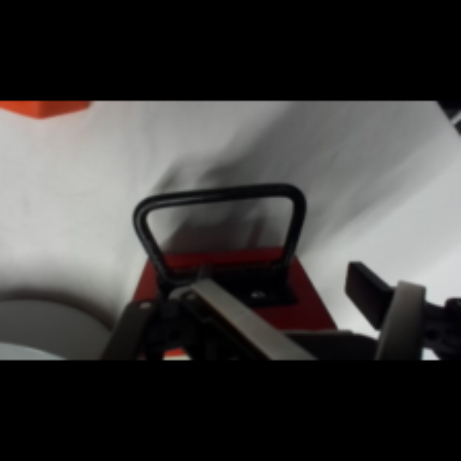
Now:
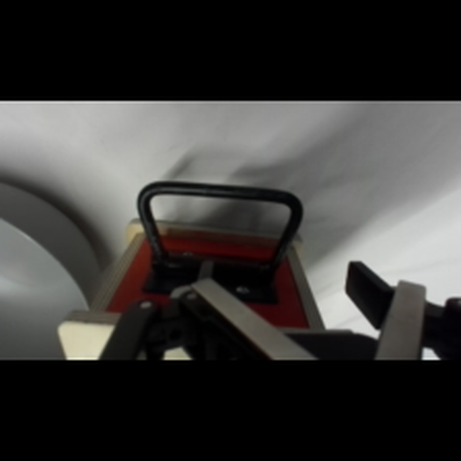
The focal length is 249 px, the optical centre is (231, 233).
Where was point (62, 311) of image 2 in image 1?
hidden
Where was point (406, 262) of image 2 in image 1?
hidden
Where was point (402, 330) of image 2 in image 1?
on the gripper
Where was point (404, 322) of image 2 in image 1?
on the gripper
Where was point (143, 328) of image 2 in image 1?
on the gripper
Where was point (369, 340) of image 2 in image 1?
on the gripper
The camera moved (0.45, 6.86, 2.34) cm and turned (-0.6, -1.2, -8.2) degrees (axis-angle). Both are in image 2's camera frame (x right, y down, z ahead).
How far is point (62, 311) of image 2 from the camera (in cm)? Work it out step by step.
Same point in image 1: hidden, so can't triangulate
Estimated depth ~ 24.8 cm
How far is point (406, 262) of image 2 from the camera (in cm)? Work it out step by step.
Same point in image 1: hidden, so can't triangulate
Estimated depth ~ 23.3 cm
